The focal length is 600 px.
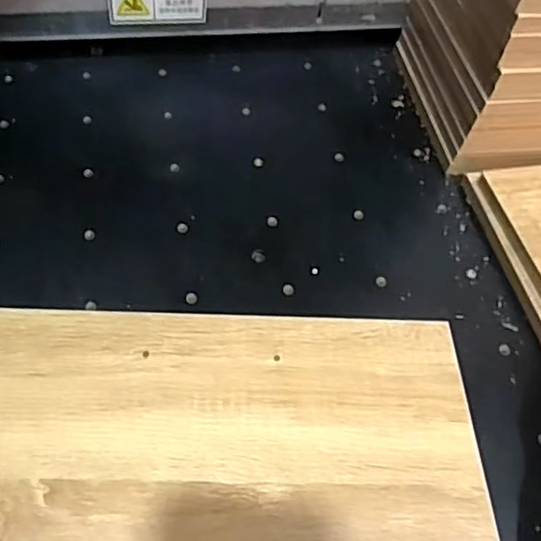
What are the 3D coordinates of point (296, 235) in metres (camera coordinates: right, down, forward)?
(0.021, -0.031, 0.554)

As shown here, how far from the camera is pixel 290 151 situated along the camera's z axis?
61.0 cm

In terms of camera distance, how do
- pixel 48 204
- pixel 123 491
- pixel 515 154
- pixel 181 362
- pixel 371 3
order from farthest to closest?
pixel 371 3
pixel 515 154
pixel 48 204
pixel 181 362
pixel 123 491

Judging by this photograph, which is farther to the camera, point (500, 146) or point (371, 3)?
point (371, 3)

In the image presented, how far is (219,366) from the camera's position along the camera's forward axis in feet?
1.421

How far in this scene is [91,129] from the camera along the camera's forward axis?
608mm

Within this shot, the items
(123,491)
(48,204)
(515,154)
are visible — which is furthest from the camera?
(515,154)

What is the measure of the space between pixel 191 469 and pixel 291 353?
111mm

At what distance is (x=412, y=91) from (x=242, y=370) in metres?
0.401

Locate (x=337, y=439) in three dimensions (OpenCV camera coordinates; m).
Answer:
(0.044, 0.116, 0.415)

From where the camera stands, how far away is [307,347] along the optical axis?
1.485ft

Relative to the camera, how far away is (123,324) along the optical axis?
0.445 m

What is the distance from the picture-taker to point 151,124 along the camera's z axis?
615 mm

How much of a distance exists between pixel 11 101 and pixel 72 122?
74 millimetres

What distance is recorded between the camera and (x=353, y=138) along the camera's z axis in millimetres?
631

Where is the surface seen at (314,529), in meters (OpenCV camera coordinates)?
(0.026, 0.163, 0.378)

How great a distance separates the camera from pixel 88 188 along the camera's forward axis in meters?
0.558

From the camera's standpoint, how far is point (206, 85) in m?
0.659

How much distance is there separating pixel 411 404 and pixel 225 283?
0.595ft

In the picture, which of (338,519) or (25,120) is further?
(25,120)

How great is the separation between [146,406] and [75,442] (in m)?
0.053

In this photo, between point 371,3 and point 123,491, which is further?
point 371,3

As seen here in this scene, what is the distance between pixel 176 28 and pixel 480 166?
34.8 centimetres
